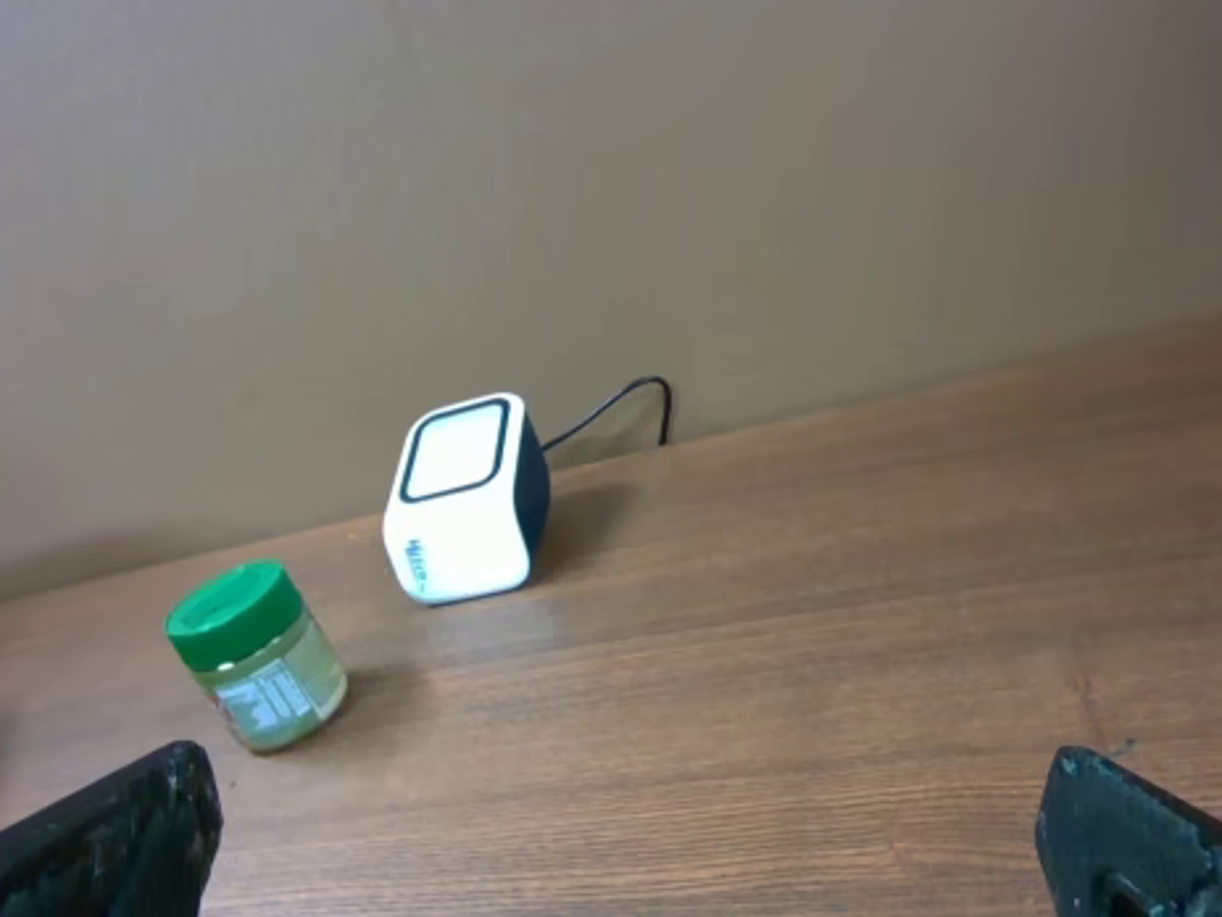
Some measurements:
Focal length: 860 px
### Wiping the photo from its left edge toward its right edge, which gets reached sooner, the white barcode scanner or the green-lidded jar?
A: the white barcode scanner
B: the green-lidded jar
B

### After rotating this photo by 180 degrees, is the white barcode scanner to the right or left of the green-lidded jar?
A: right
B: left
B

